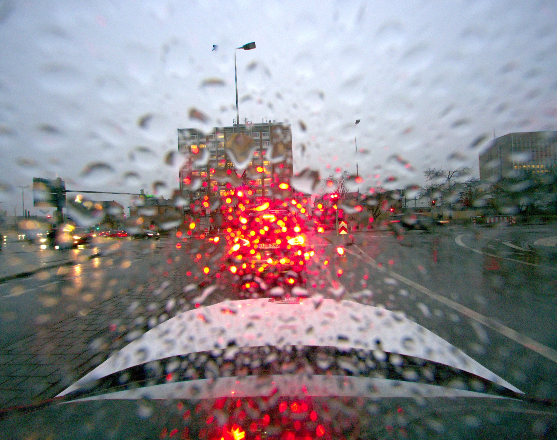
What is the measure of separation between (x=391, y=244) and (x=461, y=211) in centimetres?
5920

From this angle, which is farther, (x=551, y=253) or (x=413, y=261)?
(x=551, y=253)

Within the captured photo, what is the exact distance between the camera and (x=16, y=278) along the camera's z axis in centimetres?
724

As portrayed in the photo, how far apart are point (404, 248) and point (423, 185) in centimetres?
4525

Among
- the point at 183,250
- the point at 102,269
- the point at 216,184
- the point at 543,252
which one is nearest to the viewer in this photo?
the point at 102,269

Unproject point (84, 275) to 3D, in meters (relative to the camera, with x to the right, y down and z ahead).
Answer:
(-6.42, 1.81, 6.78)

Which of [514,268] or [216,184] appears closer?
[514,268]

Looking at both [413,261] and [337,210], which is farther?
[337,210]

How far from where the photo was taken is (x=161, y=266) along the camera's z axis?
7.33m

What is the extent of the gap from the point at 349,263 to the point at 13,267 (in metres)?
16.0

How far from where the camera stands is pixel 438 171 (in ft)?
144

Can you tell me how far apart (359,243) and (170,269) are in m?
9.70

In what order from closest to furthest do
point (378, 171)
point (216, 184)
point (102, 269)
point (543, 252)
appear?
point (102, 269) → point (543, 252) → point (216, 184) → point (378, 171)

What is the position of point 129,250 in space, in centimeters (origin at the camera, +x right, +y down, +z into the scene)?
(-3789, 780, 5166)

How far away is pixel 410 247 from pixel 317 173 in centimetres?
796

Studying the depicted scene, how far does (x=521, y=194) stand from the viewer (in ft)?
151

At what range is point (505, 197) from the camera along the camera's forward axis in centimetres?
5462

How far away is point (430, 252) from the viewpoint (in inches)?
348

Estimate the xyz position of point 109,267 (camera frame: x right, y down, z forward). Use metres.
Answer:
(-6.59, 1.83, 7.95)

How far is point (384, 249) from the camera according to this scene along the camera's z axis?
380 inches

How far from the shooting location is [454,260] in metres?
7.13

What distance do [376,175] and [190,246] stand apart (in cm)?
2484

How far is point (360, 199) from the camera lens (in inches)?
595
